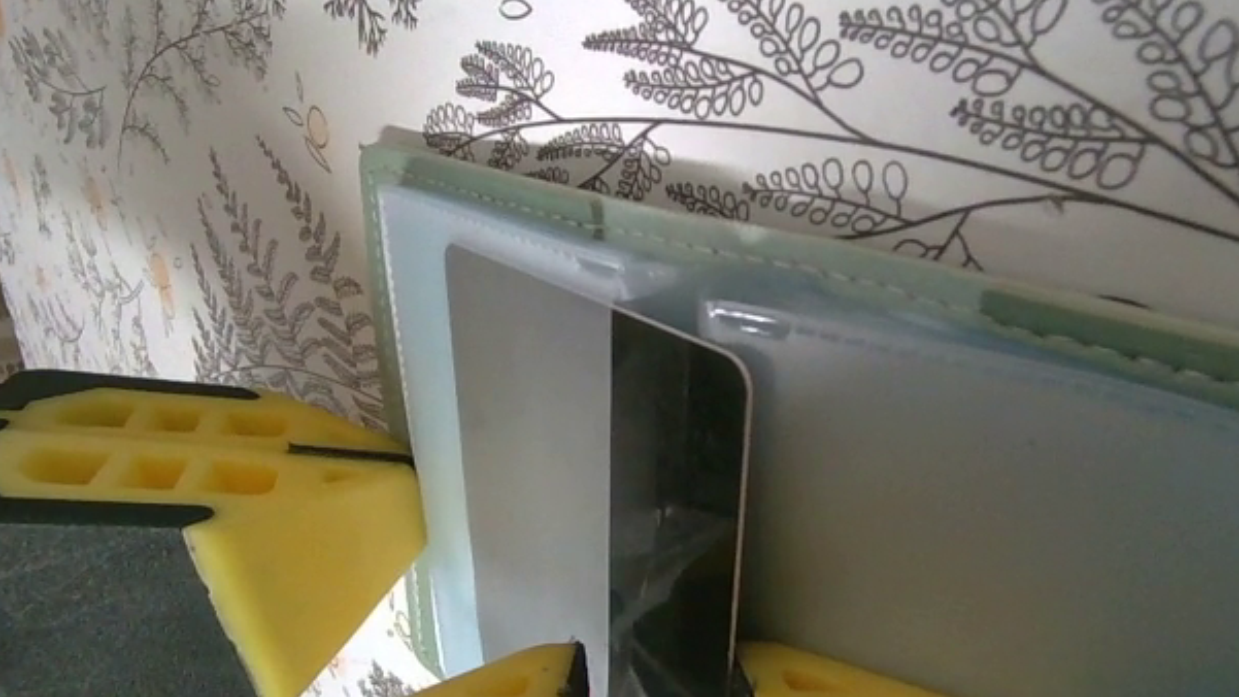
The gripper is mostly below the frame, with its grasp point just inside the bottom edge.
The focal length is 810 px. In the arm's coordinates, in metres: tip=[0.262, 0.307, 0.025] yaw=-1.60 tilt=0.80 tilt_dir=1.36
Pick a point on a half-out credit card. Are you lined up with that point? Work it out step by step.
Half-out credit card: at (673, 495)
Spot straight below the gripper: (660, 675)
Error right in the picture: about 0.000 m
Error up in the picture: about 0.023 m
Picture right, in the arm's axes = (cos(yaw), sin(yaw)) = (cos(-1.60), sin(-1.60)) = (-0.029, -1.000)
Picture up, in the arm's axes = (-sin(yaw), cos(yaw)) = (1.000, -0.029)
Move = error right * picture right + error up * picture up = 0.000 * (-0.029, -1.000) + 0.023 * (1.000, -0.029) = (0.023, -0.001) m
Goal = tip + move = (0.262, 0.307) + (0.023, -0.001) = (0.285, 0.306) m
Distance to move = sqrt(0.023^2 + (-0.001)^2) = 0.023 m
Lined up (within 0.02 m)? 0.023 >= 0.02, so no
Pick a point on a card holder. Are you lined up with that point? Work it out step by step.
Card holder: at (889, 269)
Spot straight below the gripper: (660, 675)
Error right in the picture: about 0.020 m
Error up in the picture: about 0.049 m
Picture right, in the arm's axes = (cos(yaw), sin(yaw)) = (cos(-1.60), sin(-1.60)) = (-0.029, -1.000)
Picture up, in the arm's axes = (-sin(yaw), cos(yaw)) = (1.000, -0.029)
Move = error right * picture right + error up * picture up = 0.020 * (-0.029, -1.000) + 0.049 * (1.000, -0.029) = (0.048, -0.021) m
Goal = tip + move = (0.262, 0.307) + (0.048, -0.021) = (0.310, 0.286) m
Distance to move = sqrt(0.048^2 + (-0.021)^2) = 0.052 m
Lined up (within 0.02 m)? 0.052 >= 0.02, so no
